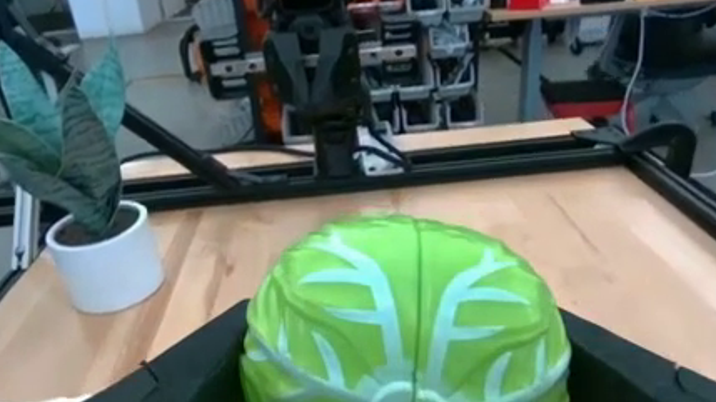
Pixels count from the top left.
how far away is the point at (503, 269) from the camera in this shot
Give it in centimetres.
around 8.4 centimeters
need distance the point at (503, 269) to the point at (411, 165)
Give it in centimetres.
around 64.6 centimeters
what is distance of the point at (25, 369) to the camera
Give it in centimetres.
around 45.3 centimeters
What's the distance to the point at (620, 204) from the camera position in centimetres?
around 63.7 centimeters
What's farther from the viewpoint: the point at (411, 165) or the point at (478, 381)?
the point at (411, 165)
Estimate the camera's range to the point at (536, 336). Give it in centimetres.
around 7.9 centimeters
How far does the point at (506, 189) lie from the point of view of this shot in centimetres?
around 69.6 centimeters
